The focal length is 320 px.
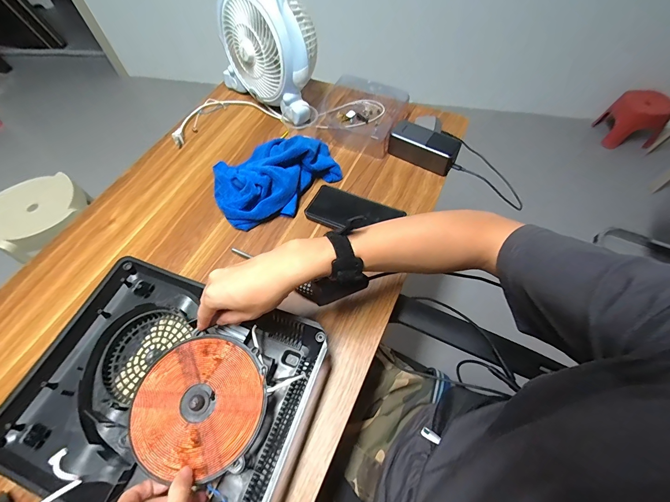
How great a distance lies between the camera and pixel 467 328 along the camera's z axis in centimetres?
55.0

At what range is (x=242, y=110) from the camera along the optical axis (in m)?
0.757

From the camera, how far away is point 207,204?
616 millimetres

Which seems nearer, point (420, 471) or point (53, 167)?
point (420, 471)

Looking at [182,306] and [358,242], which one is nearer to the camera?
[358,242]

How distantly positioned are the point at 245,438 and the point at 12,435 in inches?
11.38

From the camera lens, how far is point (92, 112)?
2.125 m

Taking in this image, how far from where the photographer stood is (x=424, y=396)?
570mm

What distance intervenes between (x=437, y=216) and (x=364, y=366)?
22.9 centimetres

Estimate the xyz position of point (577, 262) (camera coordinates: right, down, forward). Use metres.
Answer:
(0.226, 0.010, 0.299)

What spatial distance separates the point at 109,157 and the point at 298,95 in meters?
2.060

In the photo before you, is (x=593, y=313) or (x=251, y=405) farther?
(x=251, y=405)

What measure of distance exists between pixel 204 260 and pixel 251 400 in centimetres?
26.0

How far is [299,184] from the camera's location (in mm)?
602

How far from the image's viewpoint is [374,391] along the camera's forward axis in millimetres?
572

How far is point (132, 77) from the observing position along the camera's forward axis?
215.8 cm

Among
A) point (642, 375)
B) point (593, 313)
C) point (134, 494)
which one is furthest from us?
point (134, 494)

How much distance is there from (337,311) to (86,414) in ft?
1.095

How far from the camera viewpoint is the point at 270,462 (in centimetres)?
38.0

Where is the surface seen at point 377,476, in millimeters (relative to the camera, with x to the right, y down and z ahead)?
(66, 350, 499)

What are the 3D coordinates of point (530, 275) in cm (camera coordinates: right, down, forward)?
(19.3, 2.4, 31.8)

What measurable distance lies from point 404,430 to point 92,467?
431mm

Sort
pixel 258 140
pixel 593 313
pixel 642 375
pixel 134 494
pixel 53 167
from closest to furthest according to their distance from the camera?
pixel 642 375, pixel 593 313, pixel 134 494, pixel 258 140, pixel 53 167
